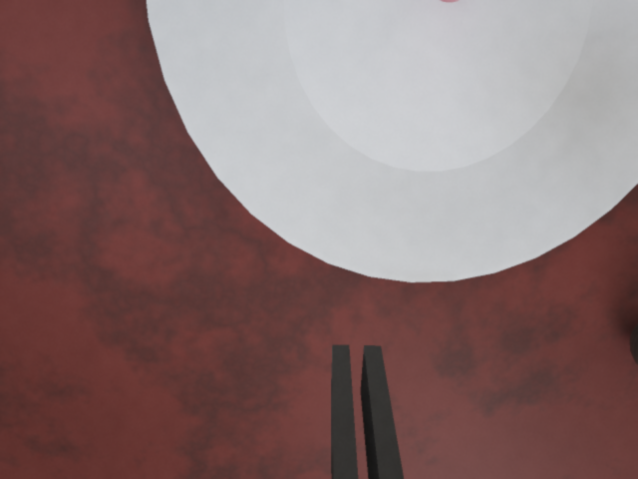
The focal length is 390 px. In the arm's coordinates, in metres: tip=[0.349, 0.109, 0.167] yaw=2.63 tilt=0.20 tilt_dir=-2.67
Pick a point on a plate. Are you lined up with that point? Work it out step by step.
Plate: pixel (411, 122)
Spot straight below the gripper: (325, 268)
Offset right in the image: about 0.039 m
Offset up in the image: about 0.076 m
Image right, in the arm's axes = (cos(yaw), sin(yaw)) = (cos(2.63), sin(2.63)) = (-0.872, 0.490)
Image up, in the arm's axes = (-sin(yaw), cos(yaw)) = (-0.490, -0.872)
Move = offset right * image right + offset up * image up = 0.039 * (-0.872, 0.490) + 0.076 * (-0.490, -0.872) = (-0.071, -0.047) m
New position = tip + move = (0.349, 0.109) + (-0.071, -0.047) = (0.278, 0.062) m
Length of the move = sqrt((-0.071)^2 + (-0.047)^2) = 0.085 m
Lined up (within 0.02 m)? 0.085 >= 0.02, so no
